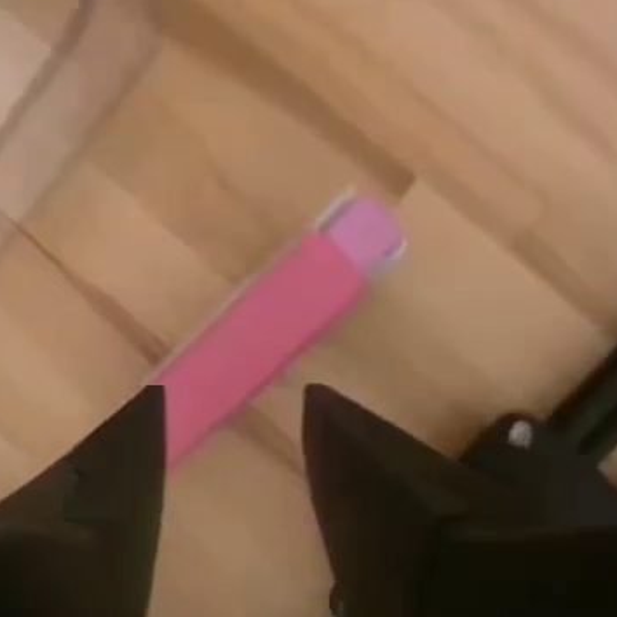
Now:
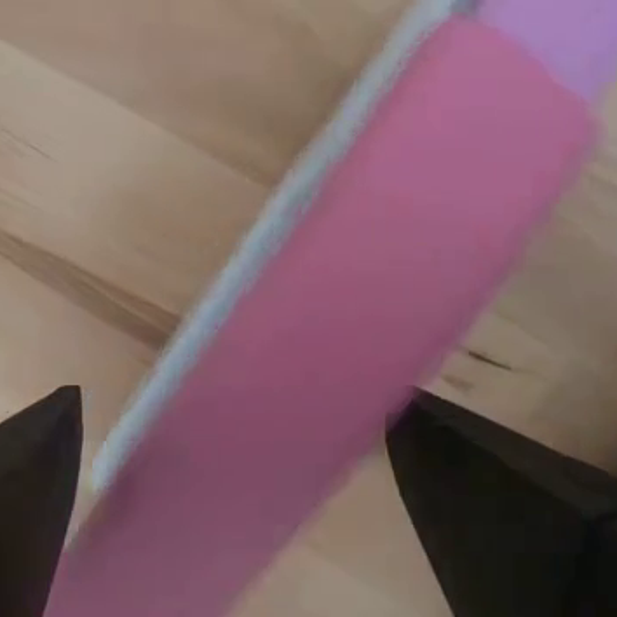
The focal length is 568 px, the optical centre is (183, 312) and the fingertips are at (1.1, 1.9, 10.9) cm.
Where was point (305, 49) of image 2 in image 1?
[264, 224]
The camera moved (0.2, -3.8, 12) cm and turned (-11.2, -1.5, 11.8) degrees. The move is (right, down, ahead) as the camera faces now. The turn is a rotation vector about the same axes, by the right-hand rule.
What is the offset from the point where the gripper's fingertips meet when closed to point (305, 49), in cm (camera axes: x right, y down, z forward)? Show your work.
Same point in image 1: (264, 224)
Lens distortion: small
Corrected for the turn = (264, 224) rotated by (11.2, 1.5, -11.8) degrees = (251, 88)
Shift in x = 251 − 305 = -54 px
Pixels from centre = 251 − 183 = 68 px
Depth = (focal length × move right − pixels from centre × move ahead) / shift = (568 × 0.2 − 68 × 12) / (-54) = (113.6 − 816) / (-54) = -702.4 / (-54) = 13.0 cm
Right of the camera = (x − centre x) × depth / focal length = (305 − 183) × 13.0 / 568 = 2.8 cm
Down from the camera = (y − centre y) × depth / focal length = (49 − 312) × 13.0 / 568 = -6.0 cm
Offset = (right, down, depth) − fingertips = (2.8, -6.0, 13.0) − (1.1, 1.9, 10.9) = (1.7, -7.9, 2.1) cm
Between the fingers? no
